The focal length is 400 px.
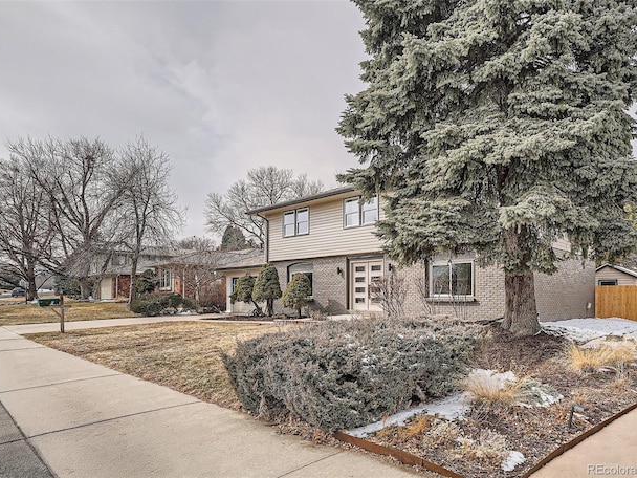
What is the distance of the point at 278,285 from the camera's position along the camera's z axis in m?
17.2

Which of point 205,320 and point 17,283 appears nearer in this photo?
point 205,320

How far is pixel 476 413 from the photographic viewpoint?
385cm

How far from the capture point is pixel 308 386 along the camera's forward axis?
360cm

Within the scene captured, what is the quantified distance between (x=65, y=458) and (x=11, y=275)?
34.3m

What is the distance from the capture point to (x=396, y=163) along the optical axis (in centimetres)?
817

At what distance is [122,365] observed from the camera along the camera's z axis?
7.23 metres

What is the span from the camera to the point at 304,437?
3705 mm

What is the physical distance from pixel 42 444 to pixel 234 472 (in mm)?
1967

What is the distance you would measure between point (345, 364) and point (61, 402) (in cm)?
381

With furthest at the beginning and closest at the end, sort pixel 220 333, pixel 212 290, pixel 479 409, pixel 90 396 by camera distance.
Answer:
pixel 212 290
pixel 220 333
pixel 90 396
pixel 479 409

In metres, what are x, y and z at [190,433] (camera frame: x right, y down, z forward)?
(-1.24, 1.88, 3.90)

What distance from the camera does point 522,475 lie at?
2.88 metres

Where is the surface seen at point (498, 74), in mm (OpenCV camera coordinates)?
(3091, -2820, 6926)

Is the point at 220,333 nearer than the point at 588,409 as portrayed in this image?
No

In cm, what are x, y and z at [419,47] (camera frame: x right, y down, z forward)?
(167, -317, 667)

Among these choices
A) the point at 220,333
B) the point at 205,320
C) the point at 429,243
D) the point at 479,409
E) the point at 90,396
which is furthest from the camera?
the point at 205,320

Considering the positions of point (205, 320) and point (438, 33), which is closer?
point (438, 33)

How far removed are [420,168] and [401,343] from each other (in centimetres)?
444

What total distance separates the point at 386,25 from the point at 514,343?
6548 millimetres

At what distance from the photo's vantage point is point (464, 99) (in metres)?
7.56

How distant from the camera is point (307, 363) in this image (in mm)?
3754

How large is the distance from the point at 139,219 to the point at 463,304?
17.8m
